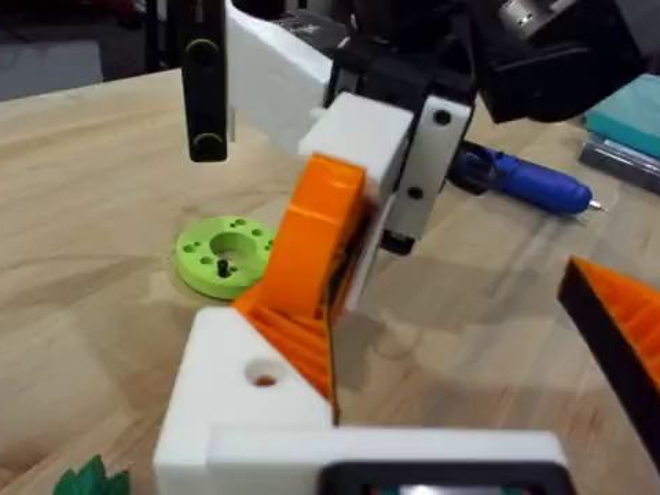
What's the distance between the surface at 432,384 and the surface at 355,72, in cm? approximately 23.5cm
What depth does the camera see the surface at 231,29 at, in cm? approximately 26.3cm
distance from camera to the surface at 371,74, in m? approximately 0.211m
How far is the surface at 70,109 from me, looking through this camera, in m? approximately 0.573m
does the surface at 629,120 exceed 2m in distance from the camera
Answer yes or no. no
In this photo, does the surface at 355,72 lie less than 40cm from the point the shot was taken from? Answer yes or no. yes
